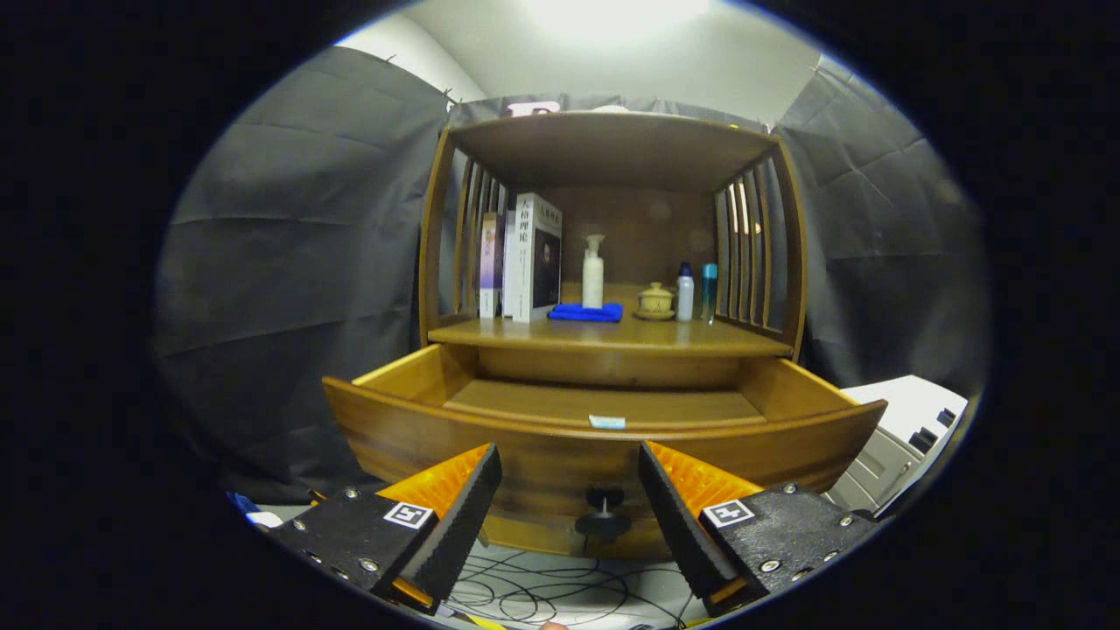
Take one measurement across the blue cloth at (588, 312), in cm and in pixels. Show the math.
Real size ≈ 13.7 cm
Edge pixels: (549, 312), (622, 312)
Size in pixels = 622 - 549 = 73 px
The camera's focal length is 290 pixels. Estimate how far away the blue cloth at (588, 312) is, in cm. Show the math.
Depth = focal length * real size / size in pixels = 290 * 13.7 / 73 = 54.4 cm
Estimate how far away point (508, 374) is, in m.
0.488
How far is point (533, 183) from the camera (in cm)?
59.1
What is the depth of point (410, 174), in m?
0.837
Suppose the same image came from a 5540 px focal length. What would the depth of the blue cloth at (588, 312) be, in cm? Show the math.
Depth = focal length * real size / size in pixels = 5540 * 13.7 / 73 = 1039.7 cm
